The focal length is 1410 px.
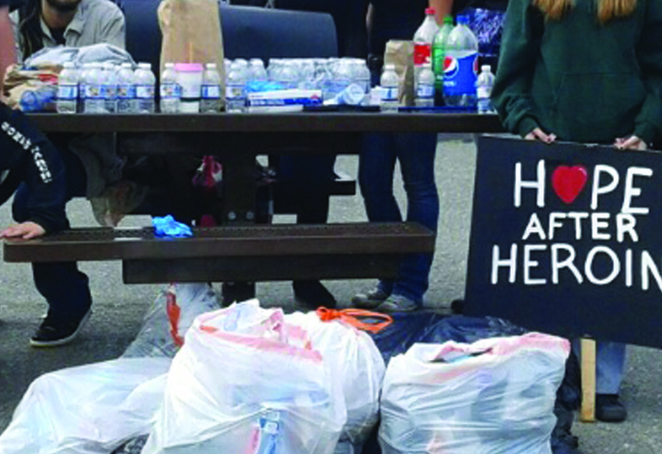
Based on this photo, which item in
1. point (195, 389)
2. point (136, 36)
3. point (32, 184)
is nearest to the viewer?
point (195, 389)

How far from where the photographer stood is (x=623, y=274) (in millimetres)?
4736

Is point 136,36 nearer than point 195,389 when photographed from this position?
No

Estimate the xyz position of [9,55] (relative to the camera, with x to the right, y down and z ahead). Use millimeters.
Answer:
(-1153, -613, 4969)

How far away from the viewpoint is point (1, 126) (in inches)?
180

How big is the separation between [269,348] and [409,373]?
418mm

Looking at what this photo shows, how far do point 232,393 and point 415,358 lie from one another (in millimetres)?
567

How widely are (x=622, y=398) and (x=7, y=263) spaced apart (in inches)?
122

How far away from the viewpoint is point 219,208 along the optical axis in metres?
5.53

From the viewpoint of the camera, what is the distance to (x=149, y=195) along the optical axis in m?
5.53

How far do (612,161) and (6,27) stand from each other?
7.12 feet

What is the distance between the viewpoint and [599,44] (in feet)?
15.4

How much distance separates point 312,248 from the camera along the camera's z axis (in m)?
4.76

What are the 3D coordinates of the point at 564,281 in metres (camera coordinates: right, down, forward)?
(0.78, 0.18, 4.79)

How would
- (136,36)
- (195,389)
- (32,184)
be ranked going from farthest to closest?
(136,36)
(32,184)
(195,389)

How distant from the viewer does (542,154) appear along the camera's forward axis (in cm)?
477

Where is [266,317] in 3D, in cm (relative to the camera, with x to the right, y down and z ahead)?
(-17, 24, 381)

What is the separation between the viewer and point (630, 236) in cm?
471

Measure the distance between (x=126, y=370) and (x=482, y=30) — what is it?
2.05 metres

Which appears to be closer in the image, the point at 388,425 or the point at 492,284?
the point at 388,425

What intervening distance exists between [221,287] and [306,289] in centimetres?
84

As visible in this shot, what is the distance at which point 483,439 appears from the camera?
12.0 feet
